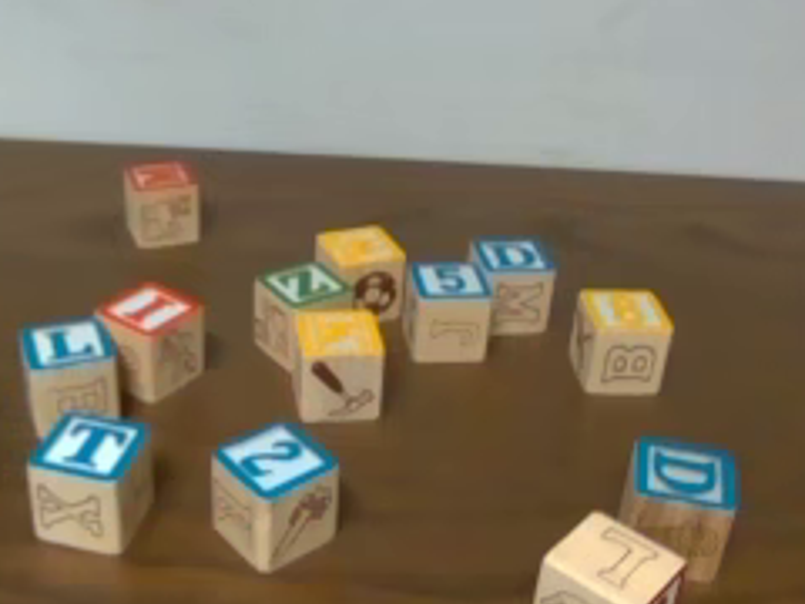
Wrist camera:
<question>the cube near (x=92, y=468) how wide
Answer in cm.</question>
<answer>3.7 cm.</answer>
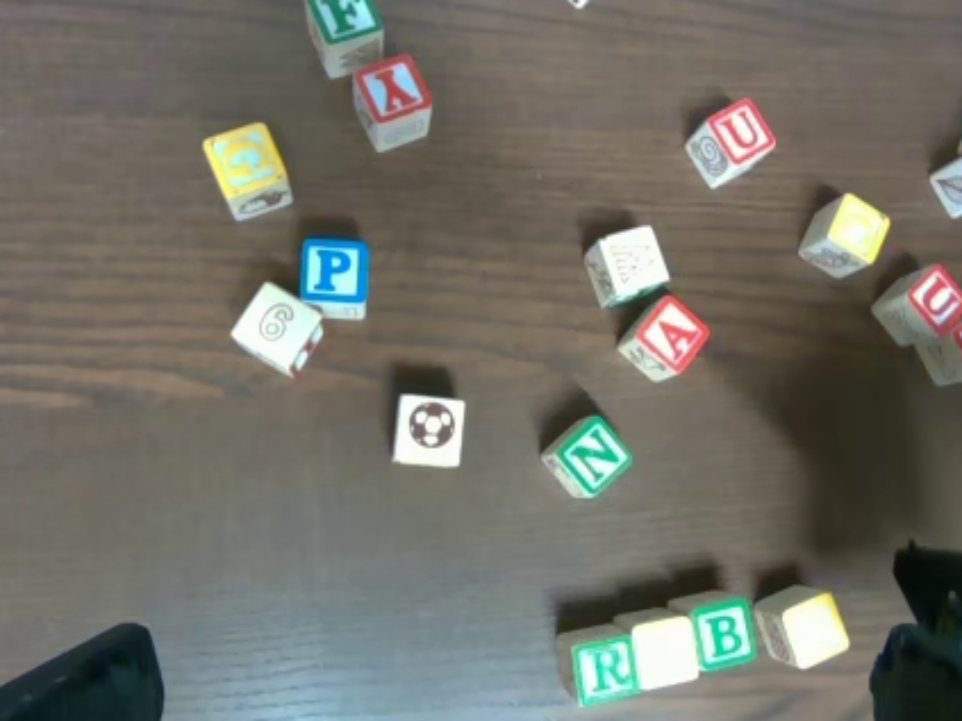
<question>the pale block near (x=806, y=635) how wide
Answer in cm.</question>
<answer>3.7 cm.</answer>
